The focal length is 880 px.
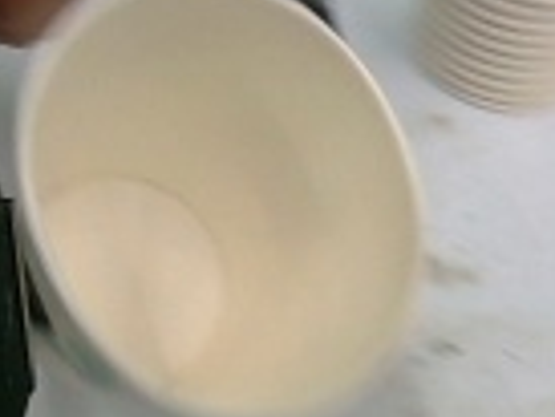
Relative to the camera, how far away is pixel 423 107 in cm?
34.6

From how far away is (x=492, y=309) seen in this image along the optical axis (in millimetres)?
277

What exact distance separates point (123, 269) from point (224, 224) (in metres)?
0.024

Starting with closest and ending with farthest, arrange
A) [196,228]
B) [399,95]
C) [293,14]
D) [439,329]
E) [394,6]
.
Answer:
[293,14] → [196,228] → [439,329] → [399,95] → [394,6]

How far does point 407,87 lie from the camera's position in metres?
0.353

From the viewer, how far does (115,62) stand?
0.153 meters

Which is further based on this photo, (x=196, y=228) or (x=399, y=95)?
(x=399, y=95)

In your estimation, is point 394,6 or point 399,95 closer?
point 399,95

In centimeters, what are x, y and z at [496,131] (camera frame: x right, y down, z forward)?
(8.2, -2.8, 34.0)

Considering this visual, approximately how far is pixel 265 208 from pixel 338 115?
0.024 m

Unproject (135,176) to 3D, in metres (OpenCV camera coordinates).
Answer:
(-0.027, -0.006, 0.171)

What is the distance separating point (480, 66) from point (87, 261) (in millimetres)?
220

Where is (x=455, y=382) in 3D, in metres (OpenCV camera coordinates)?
(0.052, 0.051, 0.256)

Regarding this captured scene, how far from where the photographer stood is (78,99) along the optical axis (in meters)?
0.152

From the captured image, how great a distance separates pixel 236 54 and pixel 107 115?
26 millimetres

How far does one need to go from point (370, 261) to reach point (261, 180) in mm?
27

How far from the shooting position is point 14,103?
328 mm

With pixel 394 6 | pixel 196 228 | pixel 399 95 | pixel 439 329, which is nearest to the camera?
pixel 196 228

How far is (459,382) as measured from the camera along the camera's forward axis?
0.256 meters

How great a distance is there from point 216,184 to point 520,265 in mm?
150

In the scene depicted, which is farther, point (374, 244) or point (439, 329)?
point (439, 329)

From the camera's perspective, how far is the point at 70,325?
0.137 metres

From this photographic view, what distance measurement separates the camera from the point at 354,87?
0.160 metres
